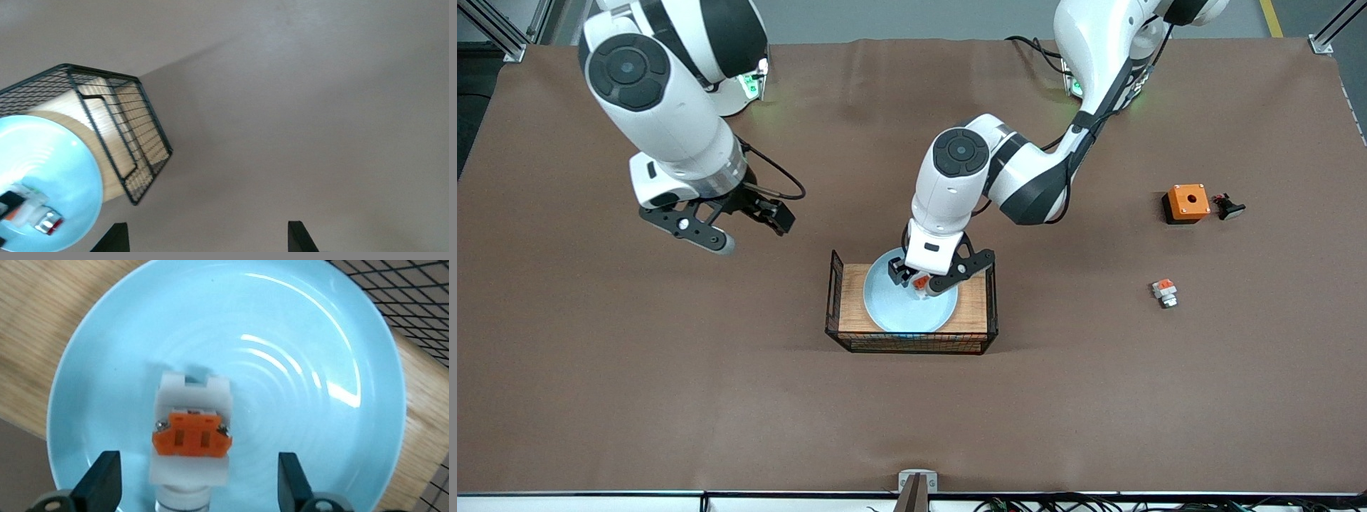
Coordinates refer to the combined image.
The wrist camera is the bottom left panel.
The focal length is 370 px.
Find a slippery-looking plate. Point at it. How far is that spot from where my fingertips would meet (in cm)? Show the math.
Where the fingertips would meet: at (198, 480), depth: about 16.4 cm
Slippery-looking plate: at (314, 394), depth: about 19.2 cm
Forward = object depth - fingertip depth = 19.2 - 16.4 = 2.8 cm
Right of the fingertips: about 5.8 cm
Down from the fingertips: about -3.4 cm
Distance = sqrt(forward^2 + right^2 + down^2) = sqrt(2.8^2 + 5.8^2 + (-3.4)^2) = 7.3 cm
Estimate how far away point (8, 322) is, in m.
0.17
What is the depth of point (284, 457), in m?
0.15
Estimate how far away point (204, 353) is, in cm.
18.2
